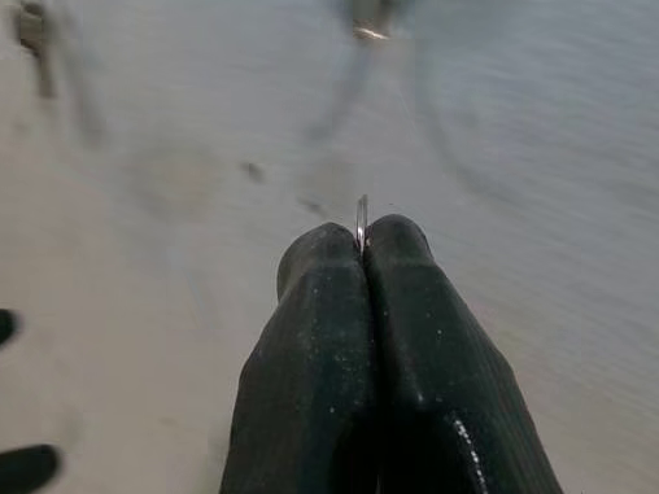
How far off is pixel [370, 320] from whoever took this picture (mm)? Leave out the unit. 69
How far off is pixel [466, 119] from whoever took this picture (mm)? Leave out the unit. 135
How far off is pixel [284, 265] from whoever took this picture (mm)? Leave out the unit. 87
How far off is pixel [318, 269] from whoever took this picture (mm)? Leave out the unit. 74
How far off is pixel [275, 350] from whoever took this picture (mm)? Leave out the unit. 64
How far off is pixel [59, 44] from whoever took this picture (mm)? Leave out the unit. 248
